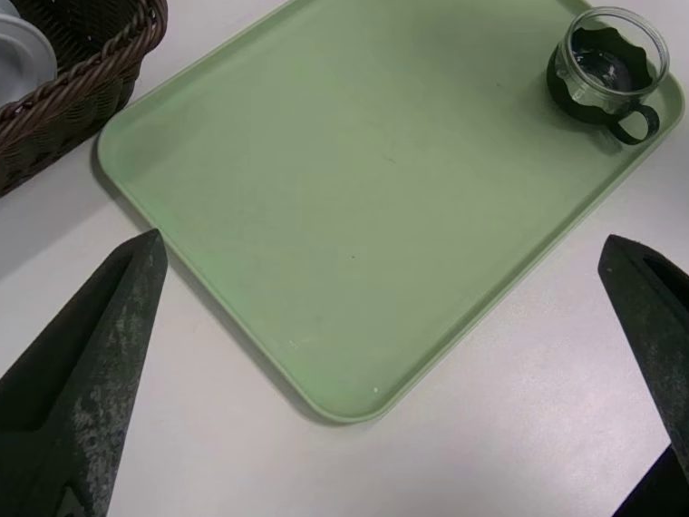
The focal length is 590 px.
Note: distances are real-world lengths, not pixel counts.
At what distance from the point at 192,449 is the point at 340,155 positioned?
0.220m

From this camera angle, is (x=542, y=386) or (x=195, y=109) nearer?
(x=542, y=386)

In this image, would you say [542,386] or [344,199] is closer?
[542,386]

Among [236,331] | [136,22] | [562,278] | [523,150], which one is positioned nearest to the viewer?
[136,22]

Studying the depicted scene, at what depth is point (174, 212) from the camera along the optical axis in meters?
0.393

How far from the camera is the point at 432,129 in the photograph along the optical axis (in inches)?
17.11

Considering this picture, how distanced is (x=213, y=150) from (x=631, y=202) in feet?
1.002

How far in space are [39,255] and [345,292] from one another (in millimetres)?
201

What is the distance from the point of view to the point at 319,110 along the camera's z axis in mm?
431

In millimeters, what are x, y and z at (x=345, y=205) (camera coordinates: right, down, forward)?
(1, -36, 407)

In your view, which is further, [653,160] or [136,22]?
[653,160]

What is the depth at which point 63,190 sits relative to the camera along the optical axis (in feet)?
1.294

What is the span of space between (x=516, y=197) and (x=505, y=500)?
8.05 inches

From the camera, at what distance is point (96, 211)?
39.2 cm

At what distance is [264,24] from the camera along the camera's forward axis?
446 mm

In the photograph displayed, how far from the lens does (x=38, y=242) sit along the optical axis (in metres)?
0.380

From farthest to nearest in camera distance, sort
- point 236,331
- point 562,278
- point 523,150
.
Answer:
point 523,150 > point 562,278 > point 236,331

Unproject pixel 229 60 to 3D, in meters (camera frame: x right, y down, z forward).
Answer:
(-0.086, -0.148, 0.439)

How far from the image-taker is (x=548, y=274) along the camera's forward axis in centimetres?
40.5

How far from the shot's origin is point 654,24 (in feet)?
1.623

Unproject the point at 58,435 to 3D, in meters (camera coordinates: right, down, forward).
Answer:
(-0.036, 0.022, 0.072)

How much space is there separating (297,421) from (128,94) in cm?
24.2

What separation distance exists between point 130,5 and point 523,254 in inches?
11.67
